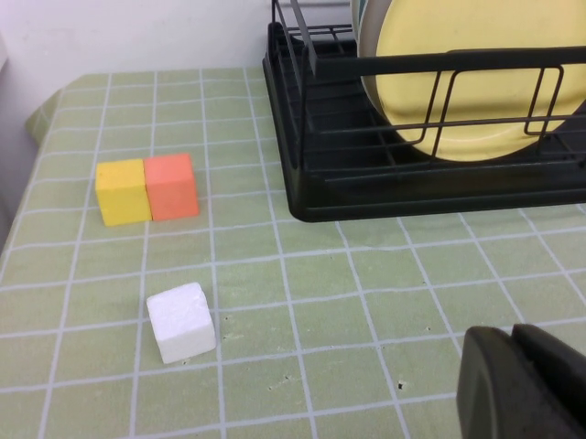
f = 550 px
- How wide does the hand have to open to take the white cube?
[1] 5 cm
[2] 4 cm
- [2] 4 cm
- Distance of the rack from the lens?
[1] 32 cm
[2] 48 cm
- [2] 48 cm
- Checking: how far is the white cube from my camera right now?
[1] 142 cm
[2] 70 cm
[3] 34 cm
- [3] 34 cm
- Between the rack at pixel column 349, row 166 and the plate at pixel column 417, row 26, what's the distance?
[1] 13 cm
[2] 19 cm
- [1] 13 cm
